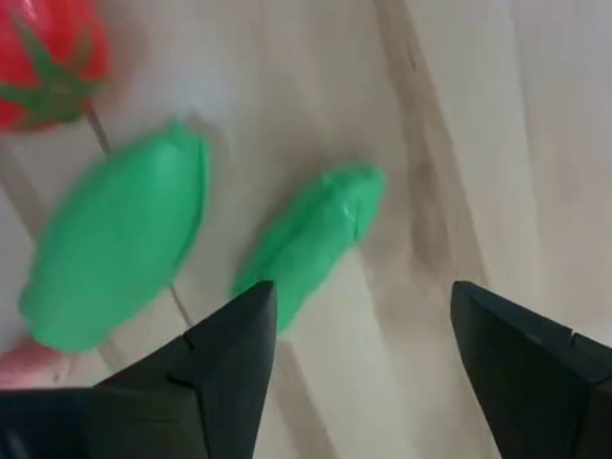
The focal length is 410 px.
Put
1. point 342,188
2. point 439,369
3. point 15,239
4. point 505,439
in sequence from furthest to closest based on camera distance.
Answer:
1. point 439,369
2. point 15,239
3. point 342,188
4. point 505,439

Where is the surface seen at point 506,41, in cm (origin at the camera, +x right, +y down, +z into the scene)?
(8.6, -8.0, 17.0)

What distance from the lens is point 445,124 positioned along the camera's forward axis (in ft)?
0.592

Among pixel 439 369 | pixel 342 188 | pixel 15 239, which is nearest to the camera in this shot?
pixel 342 188

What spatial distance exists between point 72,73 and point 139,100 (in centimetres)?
3.3

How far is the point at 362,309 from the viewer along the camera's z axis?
209 mm

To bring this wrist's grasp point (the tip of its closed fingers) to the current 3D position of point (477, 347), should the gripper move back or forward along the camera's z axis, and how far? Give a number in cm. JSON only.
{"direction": "back", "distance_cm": 1.9}

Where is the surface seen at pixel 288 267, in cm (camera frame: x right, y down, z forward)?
(-0.7, 1.5, 16.9)

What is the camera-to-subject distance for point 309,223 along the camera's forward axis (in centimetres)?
16.5

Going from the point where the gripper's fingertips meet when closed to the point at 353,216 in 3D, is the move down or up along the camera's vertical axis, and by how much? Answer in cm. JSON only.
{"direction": "up", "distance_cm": 2.4}

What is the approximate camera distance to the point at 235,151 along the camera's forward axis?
180 millimetres

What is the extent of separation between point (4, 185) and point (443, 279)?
201 millimetres

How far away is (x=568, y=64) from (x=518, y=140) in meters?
0.038

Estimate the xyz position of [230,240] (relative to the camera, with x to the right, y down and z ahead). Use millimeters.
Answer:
(-34, 5, 193)

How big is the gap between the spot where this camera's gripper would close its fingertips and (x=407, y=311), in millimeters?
110

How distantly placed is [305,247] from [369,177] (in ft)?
0.130

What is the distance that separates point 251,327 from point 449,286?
0.153 metres

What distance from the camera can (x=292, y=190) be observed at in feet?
0.614

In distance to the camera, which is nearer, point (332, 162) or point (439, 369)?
point (332, 162)

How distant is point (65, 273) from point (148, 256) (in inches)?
1.12

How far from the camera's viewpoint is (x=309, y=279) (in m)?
0.173

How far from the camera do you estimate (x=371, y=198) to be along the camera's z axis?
6.74 inches

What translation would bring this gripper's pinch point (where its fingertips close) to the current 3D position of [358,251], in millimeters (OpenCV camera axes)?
(7, -8, 91)

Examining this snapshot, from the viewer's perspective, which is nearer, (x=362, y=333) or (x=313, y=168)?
(x=313, y=168)

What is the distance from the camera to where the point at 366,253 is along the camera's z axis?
19.9cm

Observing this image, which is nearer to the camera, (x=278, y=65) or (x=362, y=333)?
(x=278, y=65)

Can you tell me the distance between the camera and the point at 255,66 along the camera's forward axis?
0.557ft
